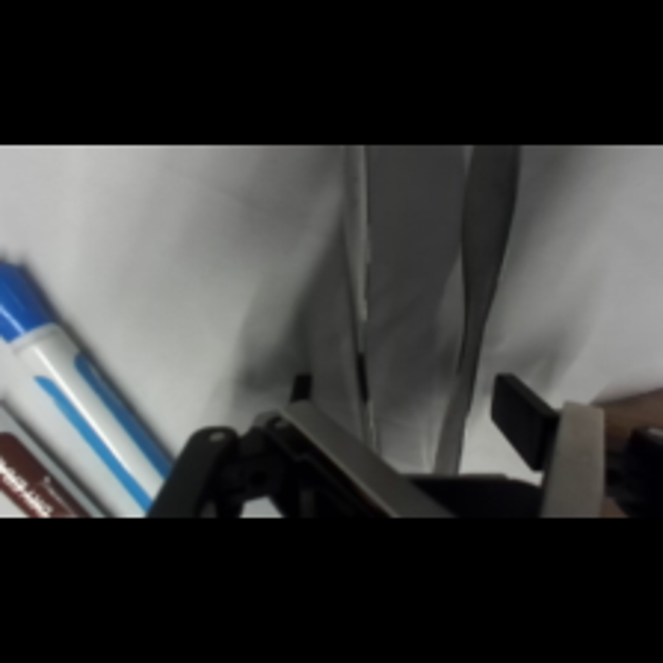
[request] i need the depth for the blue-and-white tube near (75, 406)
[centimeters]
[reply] 13.6 centimeters
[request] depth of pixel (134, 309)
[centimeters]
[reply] 14.5 centimeters
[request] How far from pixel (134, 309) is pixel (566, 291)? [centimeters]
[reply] 19.0 centimeters
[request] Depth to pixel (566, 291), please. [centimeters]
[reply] 16.6 centimeters
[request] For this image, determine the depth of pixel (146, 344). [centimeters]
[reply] 14.9 centimeters
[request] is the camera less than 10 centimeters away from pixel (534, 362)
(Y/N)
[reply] N
